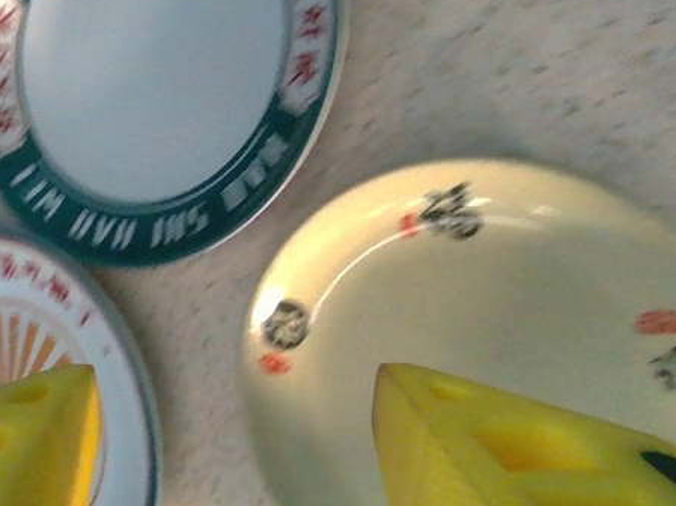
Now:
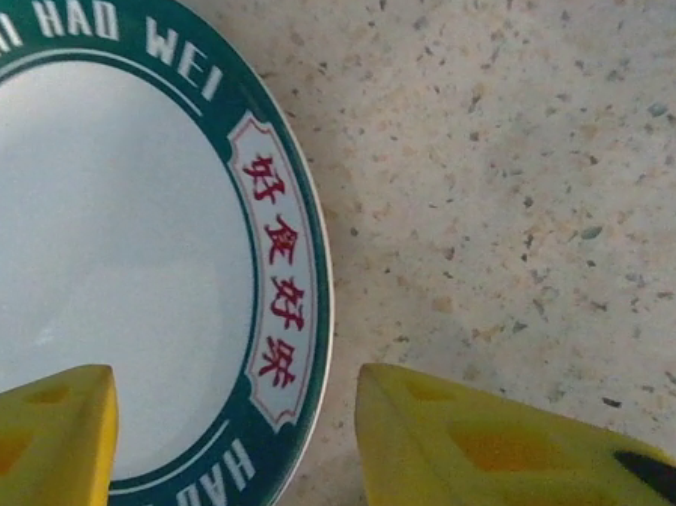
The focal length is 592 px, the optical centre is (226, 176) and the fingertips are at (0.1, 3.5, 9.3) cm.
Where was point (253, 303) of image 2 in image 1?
[284, 39]
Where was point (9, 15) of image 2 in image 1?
out of view
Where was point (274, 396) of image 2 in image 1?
[299, 92]
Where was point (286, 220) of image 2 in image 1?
out of view
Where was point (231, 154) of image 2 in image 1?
out of view
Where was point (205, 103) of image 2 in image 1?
out of view
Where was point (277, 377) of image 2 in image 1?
[301, 79]
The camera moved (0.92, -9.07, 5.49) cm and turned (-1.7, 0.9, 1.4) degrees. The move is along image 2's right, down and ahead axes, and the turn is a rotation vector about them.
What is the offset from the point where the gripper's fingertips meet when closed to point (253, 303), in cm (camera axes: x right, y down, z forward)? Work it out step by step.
Match in image 1: (284, 39)
Lens distortion: small
With the camera's turn undone = (284, 39) rotated by (1.7, -0.9, -1.4) degrees = (271, 19)
Parallax in y = 19 − 303 = -284 px
Pixels from centre = 19 − 176 = -157 px
Depth = (focal length × move down − pixels from centre × move ahead) / parallax = (592 × (-9.07) − (-157) × 5.49) / (-284) = (-5369.44 − (-861.93)) / (-284) = -4507.51 / (-284) = 15.9 cm
Right of the camera = (x − centre x) × depth / focal length = (253 − 226) × 15.9 / 592 = 0.7 cm
Down from the camera = (y − centre y) × depth / focal length = (303 − 176) × 15.9 / 592 = 3.4 cm
Offset = (right, down, depth) − fingertips = (0.7, 3.4, 15.9) − (0.1, 3.5, 9.3) = (0.6, -0.1, 6.6) cm
Would the fingertips close on that exact spot? no
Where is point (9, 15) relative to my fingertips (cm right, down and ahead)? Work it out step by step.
Match in image 1: out of view, so can't triangulate
Estimated depth ≈ 18.3 cm
Right of the camera = (x − centre x) × depth / focal length = (9 − 226) × 18.3 / 592 = -6.7 cm
Down from the camera = (y − centre y) × depth / focal length = (15 − 176) × 18.3 / 592 = -5.0 cm
Offset = (right, down, depth) − fingertips = (-6.7, -5.0, 18.3) − (0.1, 3.5, 9.3) = (-6.8, -8.5, 9.0) cm
Would the fingertips close on that exact spot? no
